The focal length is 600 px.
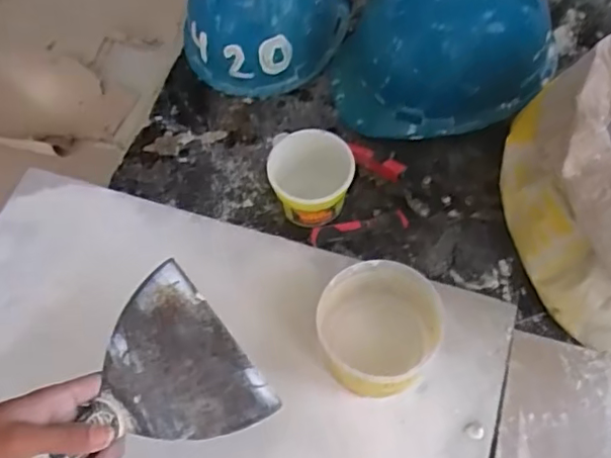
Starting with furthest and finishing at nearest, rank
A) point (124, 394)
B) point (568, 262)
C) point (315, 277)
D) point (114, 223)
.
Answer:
1. point (114, 223)
2. point (315, 277)
3. point (568, 262)
4. point (124, 394)

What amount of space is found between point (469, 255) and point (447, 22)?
0.264m

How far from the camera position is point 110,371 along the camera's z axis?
1.457 feet

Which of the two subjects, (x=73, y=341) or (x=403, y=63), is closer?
(x=73, y=341)

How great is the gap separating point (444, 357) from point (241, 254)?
0.794 feet

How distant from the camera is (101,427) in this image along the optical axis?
0.418m

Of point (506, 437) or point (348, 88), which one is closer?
point (506, 437)

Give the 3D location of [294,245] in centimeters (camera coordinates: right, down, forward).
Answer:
(-1.2, 1.8, 67.7)

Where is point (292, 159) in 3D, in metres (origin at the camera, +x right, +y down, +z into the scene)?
(-0.014, -0.078, 0.671)

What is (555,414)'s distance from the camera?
1.891 ft

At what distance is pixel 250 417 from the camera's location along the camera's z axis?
18.03 inches

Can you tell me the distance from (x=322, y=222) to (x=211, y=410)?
28.4 centimetres

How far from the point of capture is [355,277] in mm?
595

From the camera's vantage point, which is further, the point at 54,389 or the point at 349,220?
the point at 349,220

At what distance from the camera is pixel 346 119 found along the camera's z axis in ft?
2.499

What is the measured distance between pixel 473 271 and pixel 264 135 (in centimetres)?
31.0

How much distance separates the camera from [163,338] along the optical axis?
465mm

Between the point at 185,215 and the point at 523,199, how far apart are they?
0.375 meters

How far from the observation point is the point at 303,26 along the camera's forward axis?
2.557ft

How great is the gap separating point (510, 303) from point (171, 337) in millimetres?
369

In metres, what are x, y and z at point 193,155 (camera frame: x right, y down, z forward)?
(-0.142, -0.094, 0.761)

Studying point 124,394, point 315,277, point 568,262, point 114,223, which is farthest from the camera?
point 114,223

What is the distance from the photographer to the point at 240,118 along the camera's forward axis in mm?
783
